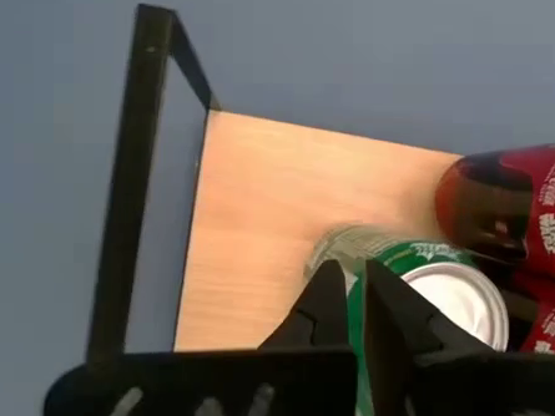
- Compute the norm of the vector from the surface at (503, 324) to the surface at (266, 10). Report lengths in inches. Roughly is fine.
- 10 inches.
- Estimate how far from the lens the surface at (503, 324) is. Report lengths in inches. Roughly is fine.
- 6 inches.
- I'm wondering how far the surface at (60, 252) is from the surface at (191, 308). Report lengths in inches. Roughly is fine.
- 4 inches.
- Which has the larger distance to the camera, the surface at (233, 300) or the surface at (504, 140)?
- The surface at (504, 140).
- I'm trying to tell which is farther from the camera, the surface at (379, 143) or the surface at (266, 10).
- The surface at (266, 10).
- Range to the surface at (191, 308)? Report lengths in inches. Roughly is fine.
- 10 inches.
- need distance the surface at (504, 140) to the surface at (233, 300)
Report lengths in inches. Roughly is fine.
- 10 inches.
